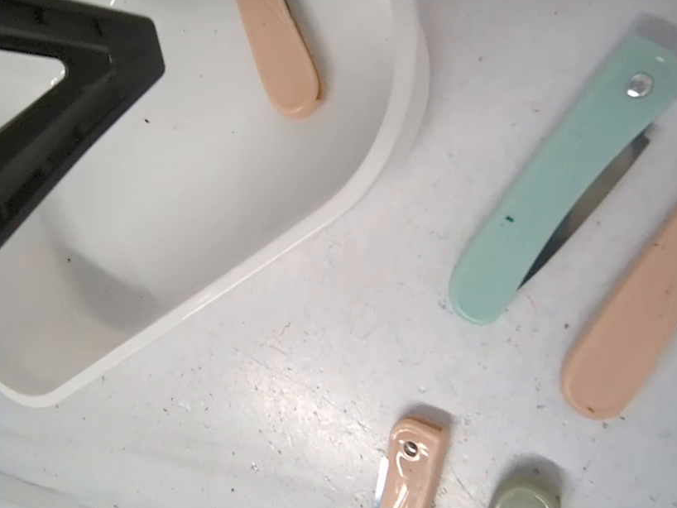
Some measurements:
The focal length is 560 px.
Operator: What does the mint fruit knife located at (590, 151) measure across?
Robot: Best guess: 2.5cm.
